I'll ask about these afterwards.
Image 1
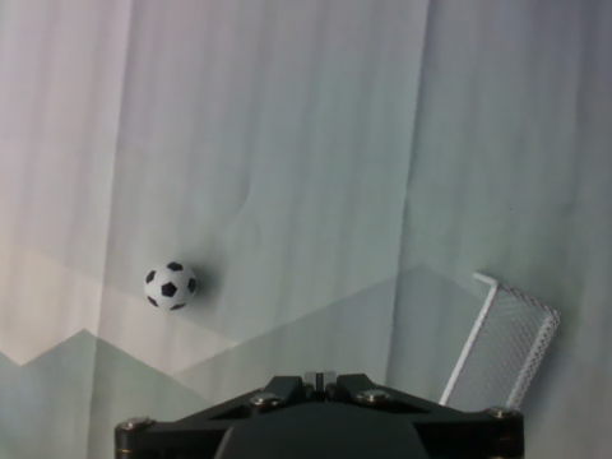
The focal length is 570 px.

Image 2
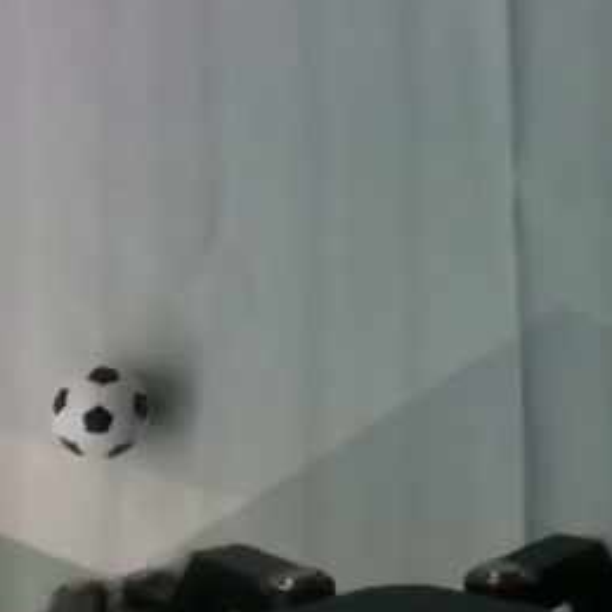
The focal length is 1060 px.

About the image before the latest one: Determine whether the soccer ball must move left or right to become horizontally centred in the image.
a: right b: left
a
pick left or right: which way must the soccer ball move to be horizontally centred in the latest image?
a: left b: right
b
